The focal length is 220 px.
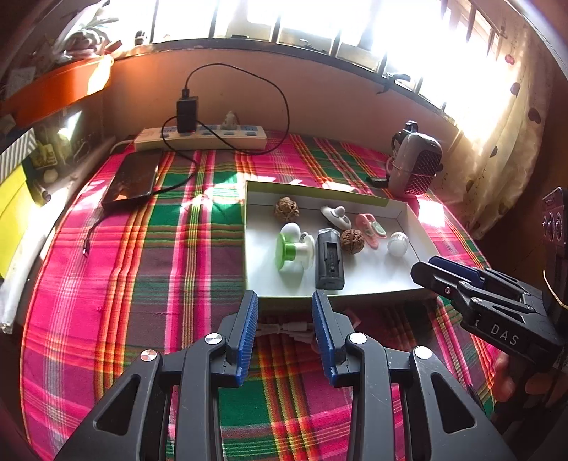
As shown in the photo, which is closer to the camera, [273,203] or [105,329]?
[105,329]

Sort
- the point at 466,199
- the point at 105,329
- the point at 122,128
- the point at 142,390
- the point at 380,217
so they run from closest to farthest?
1. the point at 142,390
2. the point at 105,329
3. the point at 380,217
4. the point at 122,128
5. the point at 466,199

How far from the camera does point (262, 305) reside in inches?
6.23

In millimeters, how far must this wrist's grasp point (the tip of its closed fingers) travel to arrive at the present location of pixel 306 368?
73

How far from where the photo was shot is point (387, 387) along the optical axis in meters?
0.051

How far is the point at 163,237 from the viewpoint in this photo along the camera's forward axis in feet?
0.687

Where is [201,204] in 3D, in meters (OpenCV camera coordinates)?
(-0.101, -0.046, 0.253)

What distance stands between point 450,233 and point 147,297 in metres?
0.496

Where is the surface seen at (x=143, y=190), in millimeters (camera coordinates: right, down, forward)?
(-178, -64, 231)

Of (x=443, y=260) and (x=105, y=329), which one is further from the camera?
(x=443, y=260)

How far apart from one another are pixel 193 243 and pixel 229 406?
157 millimetres

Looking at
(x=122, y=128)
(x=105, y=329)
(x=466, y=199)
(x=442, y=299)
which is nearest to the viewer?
(x=105, y=329)

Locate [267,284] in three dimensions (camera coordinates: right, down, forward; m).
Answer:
(-0.015, 0.040, 0.197)

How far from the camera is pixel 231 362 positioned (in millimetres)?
70

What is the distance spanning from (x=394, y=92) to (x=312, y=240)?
0.527 metres

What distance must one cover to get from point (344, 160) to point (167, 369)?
0.479m

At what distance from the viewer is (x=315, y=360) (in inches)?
6.25

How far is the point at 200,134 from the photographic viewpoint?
348 millimetres

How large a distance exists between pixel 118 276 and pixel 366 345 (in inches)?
8.35

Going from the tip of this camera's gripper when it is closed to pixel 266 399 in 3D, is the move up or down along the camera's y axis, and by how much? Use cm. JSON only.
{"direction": "down", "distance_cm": 8.2}

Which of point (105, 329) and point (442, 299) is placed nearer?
point (105, 329)

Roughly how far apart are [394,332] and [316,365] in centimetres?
9.1

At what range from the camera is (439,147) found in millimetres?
317

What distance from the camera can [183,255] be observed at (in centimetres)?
20.1

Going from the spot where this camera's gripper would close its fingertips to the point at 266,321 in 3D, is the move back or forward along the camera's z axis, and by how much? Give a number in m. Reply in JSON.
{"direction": "forward", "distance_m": 0.043}

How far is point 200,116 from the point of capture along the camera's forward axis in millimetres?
414

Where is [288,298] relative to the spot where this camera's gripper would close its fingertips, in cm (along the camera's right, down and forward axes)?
(0.4, 0.6, 2.4)
